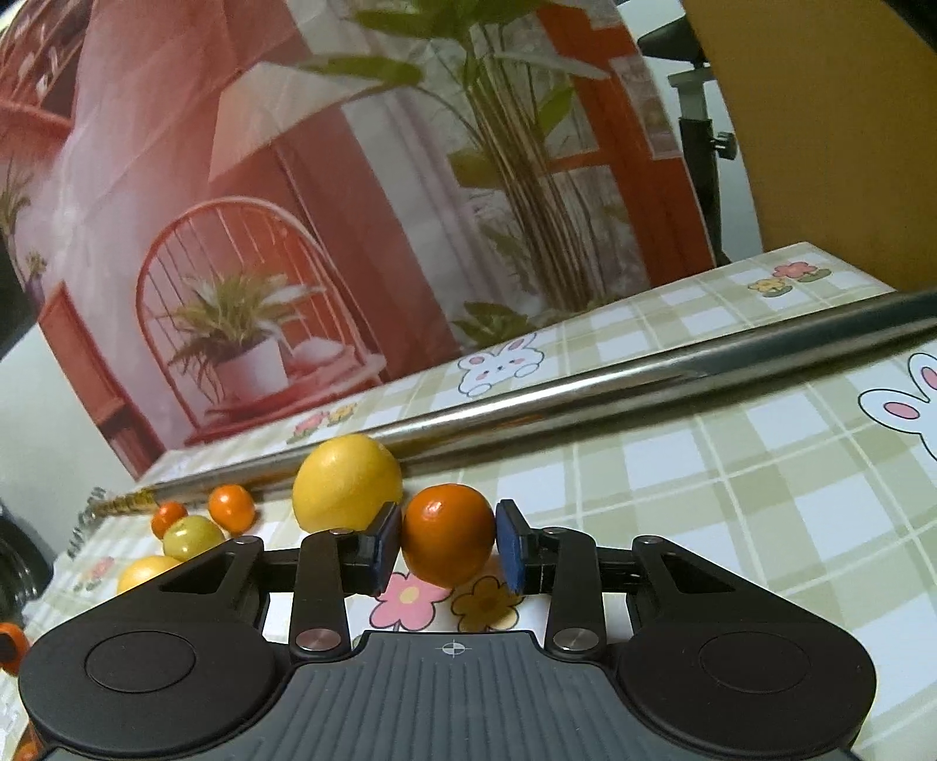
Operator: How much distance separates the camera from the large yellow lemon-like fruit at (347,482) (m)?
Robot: 0.208 m
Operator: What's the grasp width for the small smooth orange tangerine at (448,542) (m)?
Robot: 0.029 m
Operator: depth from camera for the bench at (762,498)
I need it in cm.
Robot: 14.0 cm
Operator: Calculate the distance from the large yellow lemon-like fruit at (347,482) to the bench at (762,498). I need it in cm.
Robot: 18.7 cm
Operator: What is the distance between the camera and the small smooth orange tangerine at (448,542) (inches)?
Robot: 4.9 in
